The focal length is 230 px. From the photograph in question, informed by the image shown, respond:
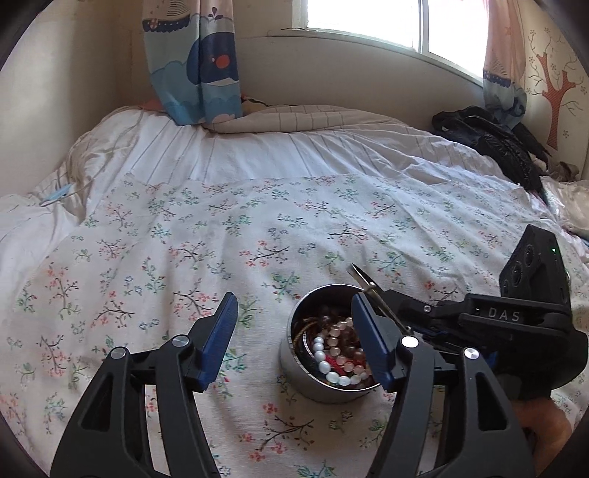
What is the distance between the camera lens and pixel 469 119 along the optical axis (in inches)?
25.27

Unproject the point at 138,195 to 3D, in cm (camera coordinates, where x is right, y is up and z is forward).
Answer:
(-32.6, 9.5, 39.7)

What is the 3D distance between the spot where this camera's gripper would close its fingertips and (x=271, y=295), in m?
0.105

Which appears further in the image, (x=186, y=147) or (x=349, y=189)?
(x=186, y=147)

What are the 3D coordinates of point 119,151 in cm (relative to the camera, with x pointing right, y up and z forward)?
(-42.8, 21.8, 40.7)

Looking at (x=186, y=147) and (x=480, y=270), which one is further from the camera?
(x=186, y=147)

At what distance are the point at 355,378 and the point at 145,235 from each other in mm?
317

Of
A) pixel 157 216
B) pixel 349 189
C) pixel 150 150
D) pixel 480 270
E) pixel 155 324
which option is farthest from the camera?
pixel 150 150

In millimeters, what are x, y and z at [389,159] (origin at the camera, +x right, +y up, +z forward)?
(269, 224, 563)

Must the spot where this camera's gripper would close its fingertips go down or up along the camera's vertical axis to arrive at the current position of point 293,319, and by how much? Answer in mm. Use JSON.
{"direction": "down", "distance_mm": 27}

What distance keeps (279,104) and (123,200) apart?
2.422ft

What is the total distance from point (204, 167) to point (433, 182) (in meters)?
0.576

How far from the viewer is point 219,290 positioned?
0.755 ft

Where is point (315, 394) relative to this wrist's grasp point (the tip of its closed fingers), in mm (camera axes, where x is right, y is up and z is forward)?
(18, -83, 13)

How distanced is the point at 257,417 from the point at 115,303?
0.611 ft

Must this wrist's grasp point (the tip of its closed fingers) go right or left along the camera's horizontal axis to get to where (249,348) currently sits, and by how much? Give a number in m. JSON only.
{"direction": "left", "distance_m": 0.038}

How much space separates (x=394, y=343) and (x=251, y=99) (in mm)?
970

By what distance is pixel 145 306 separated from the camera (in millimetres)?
211

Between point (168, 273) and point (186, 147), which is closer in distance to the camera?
point (168, 273)

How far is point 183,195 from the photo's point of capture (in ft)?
1.294

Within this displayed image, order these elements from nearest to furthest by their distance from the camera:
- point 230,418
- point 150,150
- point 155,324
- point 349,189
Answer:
point 230,418 < point 155,324 < point 349,189 < point 150,150

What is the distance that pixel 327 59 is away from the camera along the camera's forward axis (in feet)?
2.377

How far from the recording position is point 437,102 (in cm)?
82.2

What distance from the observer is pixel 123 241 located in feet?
0.987

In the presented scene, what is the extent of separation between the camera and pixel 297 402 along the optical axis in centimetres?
15.1

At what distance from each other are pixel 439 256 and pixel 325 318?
0.591 ft

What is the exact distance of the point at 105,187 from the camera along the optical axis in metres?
0.345
